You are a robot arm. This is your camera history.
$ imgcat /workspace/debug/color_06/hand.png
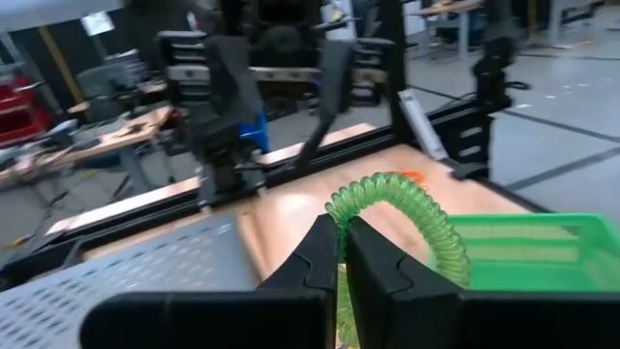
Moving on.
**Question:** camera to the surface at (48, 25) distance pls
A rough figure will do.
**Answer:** 136 inches

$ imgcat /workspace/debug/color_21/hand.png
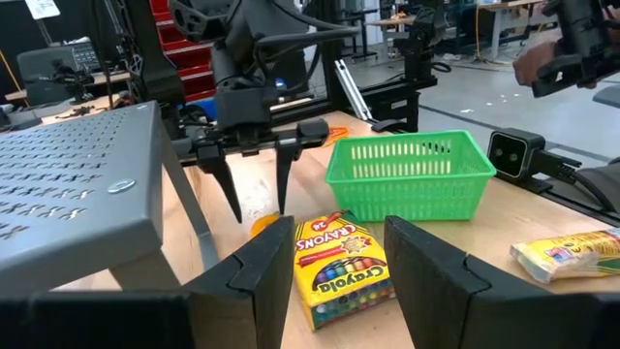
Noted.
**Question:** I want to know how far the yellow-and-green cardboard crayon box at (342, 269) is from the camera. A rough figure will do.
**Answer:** 9 inches

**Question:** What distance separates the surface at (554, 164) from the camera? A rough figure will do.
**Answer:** 12 inches

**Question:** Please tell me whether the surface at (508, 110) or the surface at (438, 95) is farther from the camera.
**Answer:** the surface at (438, 95)

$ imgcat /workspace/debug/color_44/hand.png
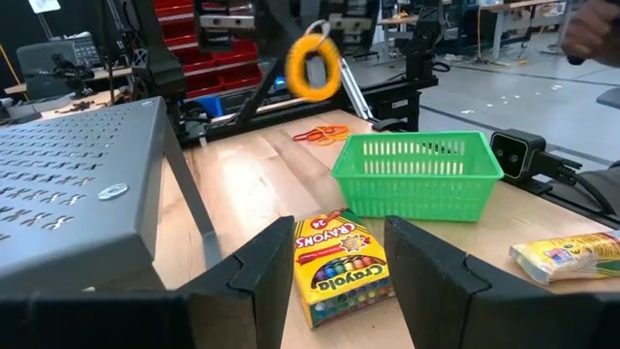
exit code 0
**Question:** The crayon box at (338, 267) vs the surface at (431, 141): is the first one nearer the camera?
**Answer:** yes

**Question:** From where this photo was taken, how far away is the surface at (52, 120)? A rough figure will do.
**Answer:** 10 inches

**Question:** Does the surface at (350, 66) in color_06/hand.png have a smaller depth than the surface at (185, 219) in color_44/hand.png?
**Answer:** yes

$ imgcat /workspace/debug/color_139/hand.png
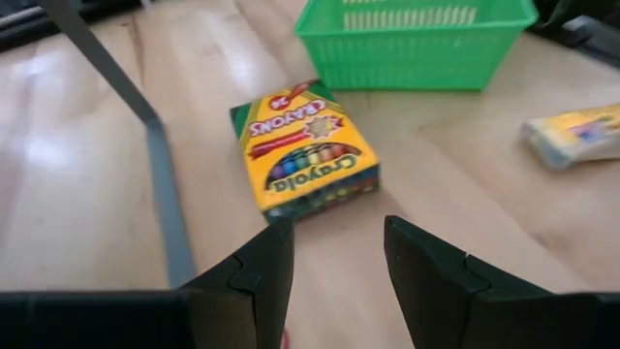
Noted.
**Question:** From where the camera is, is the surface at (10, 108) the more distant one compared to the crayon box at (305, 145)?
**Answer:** yes

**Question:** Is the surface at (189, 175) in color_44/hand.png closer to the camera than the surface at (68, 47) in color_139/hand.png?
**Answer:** yes

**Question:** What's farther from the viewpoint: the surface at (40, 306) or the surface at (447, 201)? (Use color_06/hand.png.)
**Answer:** the surface at (447, 201)

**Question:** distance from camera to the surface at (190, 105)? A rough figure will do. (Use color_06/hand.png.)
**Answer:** 10 inches

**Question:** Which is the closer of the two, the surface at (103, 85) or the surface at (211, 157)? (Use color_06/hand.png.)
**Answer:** the surface at (211, 157)

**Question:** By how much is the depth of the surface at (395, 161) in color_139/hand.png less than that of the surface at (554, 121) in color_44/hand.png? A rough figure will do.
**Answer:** 91 inches

